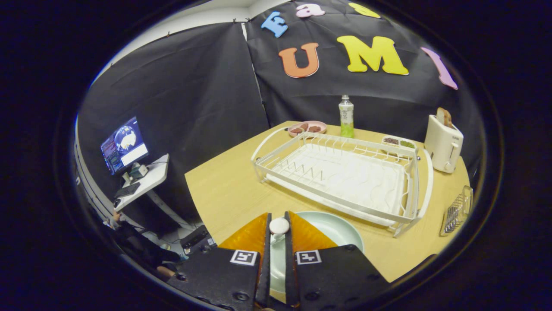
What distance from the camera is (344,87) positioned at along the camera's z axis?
0.624 metres

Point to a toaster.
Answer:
(443, 144)

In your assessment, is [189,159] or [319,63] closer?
[319,63]

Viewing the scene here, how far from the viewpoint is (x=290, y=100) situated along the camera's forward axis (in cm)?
90.7

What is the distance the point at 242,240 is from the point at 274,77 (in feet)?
3.611

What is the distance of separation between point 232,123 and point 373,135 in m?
0.909

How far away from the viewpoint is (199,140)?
2.764 feet

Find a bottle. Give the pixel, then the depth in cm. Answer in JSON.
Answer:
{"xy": [346, 116], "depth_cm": 49.4}

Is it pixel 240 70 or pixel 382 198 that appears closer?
pixel 382 198

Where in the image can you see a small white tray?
(399, 142)

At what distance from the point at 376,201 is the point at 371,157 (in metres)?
0.234

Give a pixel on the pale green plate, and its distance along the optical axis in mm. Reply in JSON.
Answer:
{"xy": [340, 229], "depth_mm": 215}

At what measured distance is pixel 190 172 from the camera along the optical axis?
1.754 feet

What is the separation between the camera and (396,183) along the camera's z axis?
0.922ft

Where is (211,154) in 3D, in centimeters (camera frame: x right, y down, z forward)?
(-50.1, -3.9, 93.6)

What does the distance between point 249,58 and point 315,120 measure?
784 millimetres

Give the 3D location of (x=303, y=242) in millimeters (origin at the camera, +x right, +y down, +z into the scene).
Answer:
(17, 68, 80)

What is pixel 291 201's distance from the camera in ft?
1.077

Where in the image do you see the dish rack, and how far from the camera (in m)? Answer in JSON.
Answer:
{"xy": [345, 177], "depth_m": 0.353}

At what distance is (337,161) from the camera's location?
0.430m

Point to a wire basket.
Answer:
(458, 209)

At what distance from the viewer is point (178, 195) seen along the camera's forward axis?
84.3cm

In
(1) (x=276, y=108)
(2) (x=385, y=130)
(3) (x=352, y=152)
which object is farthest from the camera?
(1) (x=276, y=108)
